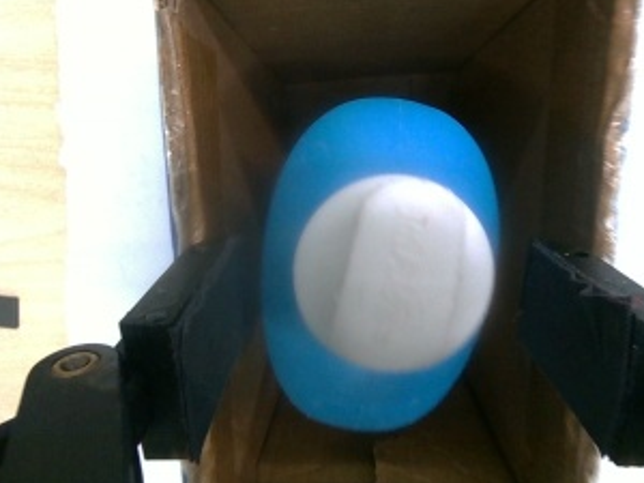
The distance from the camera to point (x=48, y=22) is 28.2 centimeters.
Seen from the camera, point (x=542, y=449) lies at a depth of 10.9 centimeters.
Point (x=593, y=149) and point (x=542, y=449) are 7.0 centimeters apart.
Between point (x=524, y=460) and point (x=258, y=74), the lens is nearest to point (x=524, y=460).
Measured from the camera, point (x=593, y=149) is 8.7 centimeters away.
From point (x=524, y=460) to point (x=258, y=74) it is 15.6 centimeters.
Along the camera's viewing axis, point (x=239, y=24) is 12.9 centimeters out.
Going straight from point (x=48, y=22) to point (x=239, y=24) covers 22.1 centimeters.
